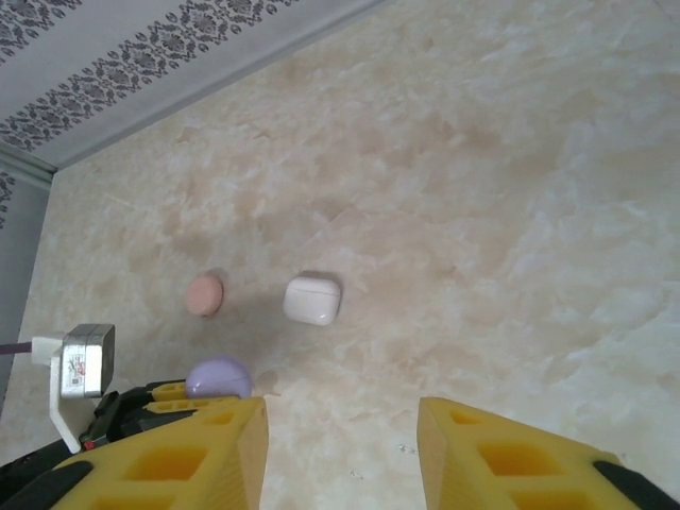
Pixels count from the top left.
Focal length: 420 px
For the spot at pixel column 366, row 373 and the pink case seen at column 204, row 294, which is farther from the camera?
pink case seen at column 204, row 294
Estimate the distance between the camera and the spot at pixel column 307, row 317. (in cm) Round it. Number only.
40
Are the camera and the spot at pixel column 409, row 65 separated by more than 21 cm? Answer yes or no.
yes
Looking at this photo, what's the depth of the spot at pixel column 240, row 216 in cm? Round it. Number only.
52
